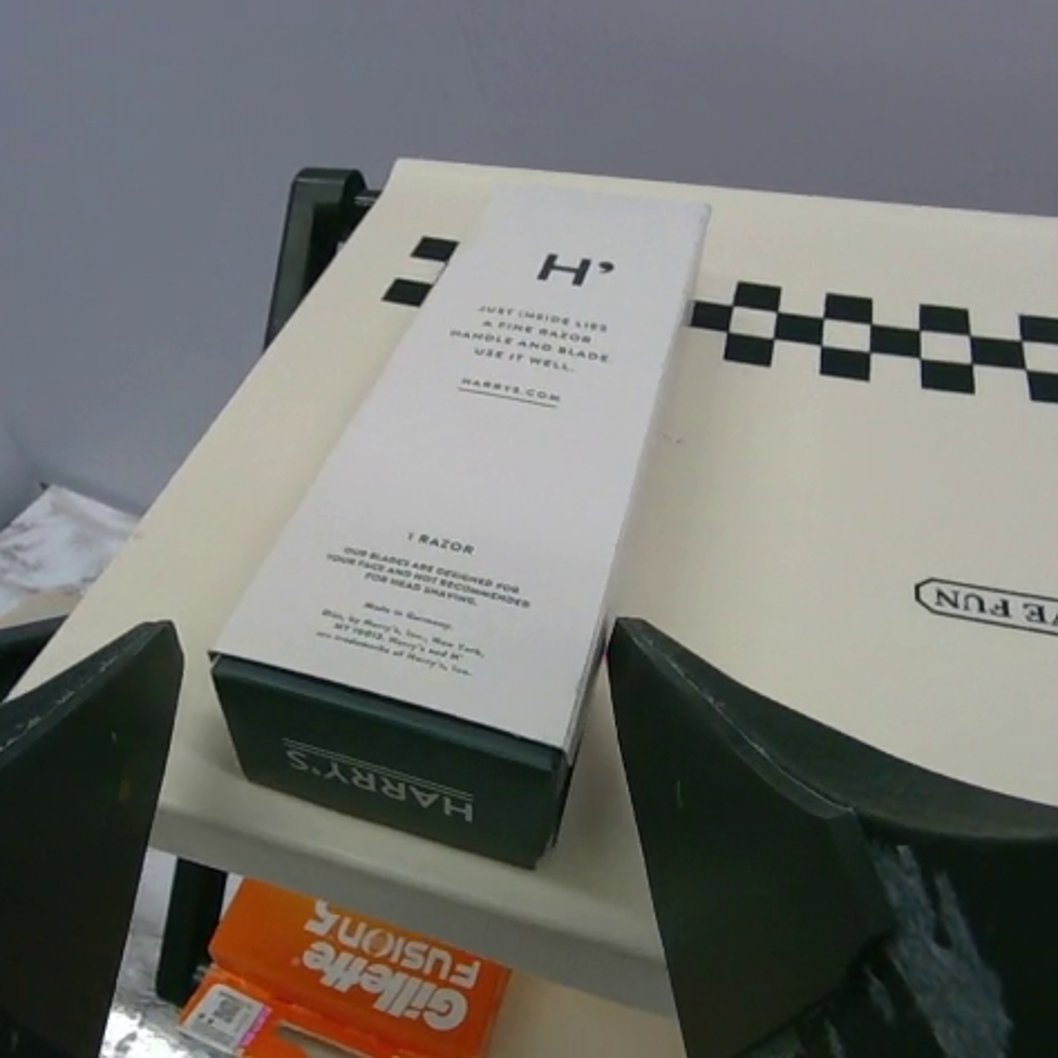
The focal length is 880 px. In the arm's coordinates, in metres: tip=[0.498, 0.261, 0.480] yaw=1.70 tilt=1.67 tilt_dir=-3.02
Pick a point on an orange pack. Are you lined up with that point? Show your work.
Orange pack: pixel (363, 985)
Going straight down, the gripper lands at: (390, 641)
Offset right in the image ≈ -0.027 m
Offset up in the image ≈ 0.012 m, after correcting for the viewing angle (in raw pixels, the point is below the landing spot)
Image right, in the arm's axes = (cos(yaw), sin(yaw)) = (cos(1.70), sin(1.70)) = (-0.129, 0.992)
Image up, in the arm's axes = (-sin(yaw), cos(yaw)) = (-0.992, -0.129)
Move = offset right * image right + offset up * image up = -0.027 * (-0.129, 0.992) + 0.012 * (-0.992, -0.129) = (-0.008, -0.028) m
Target = tip + move = (0.498, 0.261) + (-0.008, -0.028) = (0.490, 0.233) m
Length of the move = sqrt((-0.008)^2 + (-0.028)^2) = 0.029 m
Lined up (within 0.02 m)? 0.029 >= 0.02, so no
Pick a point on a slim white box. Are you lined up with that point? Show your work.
Slim white box: pixel (408, 649)
Going straight down, the gripper lands at: (390, 641)
Offset right in the image ≈ 0.004 m
Offset up in the image ≈ -0.012 m
Image right, in the arm's axes = (cos(yaw), sin(yaw)) = (cos(1.70), sin(1.70)) = (-0.129, 0.992)
Image up, in the arm's axes = (-sin(yaw), cos(yaw)) = (-0.992, -0.129)
Move = offset right * image right + offset up * image up = 0.004 * (-0.129, 0.992) + (-0.012) * (-0.992, -0.129) = (0.011, 0.006) m
Target = tip + move = (0.498, 0.261) + (0.011, 0.006) = (0.509, 0.267) m
Length of the move = sqrt(0.011^2 + 0.006^2) = 0.013 m
Lined up (within 0.02 m)? 0.013 < 0.02, so yes
